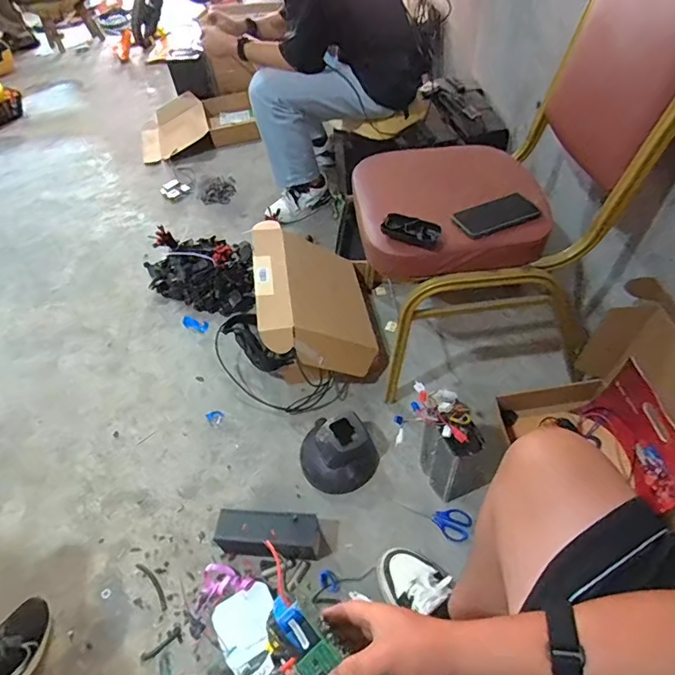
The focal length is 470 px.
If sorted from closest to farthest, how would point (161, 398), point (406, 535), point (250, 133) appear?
point (406, 535)
point (161, 398)
point (250, 133)

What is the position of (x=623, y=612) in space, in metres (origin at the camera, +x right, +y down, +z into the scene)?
(0.236, 0.227, 0.387)

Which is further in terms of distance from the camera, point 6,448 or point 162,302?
point 162,302

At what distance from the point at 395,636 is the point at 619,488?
0.933 ft

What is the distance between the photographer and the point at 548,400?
1124 millimetres

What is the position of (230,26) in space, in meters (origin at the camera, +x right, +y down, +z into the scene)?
(-0.319, -0.930, 1.404)

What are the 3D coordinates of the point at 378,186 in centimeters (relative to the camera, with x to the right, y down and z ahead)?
(11.5, -42.6, 132.4)

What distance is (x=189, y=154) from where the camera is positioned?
2.179m

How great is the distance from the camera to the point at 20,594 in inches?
37.78

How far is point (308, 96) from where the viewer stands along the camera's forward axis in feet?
4.766

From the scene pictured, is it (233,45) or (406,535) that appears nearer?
(406,535)

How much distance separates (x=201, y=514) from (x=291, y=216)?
1.087m

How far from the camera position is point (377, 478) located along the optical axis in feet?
3.519

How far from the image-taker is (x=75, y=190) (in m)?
2.075

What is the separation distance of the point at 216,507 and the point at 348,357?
46.8cm

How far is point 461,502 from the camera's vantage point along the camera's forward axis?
3.362ft

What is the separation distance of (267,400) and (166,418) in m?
0.264

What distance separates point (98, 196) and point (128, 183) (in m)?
0.136

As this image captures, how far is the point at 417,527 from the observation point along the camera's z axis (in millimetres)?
1013

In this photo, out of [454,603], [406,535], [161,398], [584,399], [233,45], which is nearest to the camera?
[454,603]

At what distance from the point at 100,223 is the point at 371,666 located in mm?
1845

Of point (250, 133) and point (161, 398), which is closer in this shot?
point (161, 398)

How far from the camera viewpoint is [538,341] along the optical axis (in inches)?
51.87
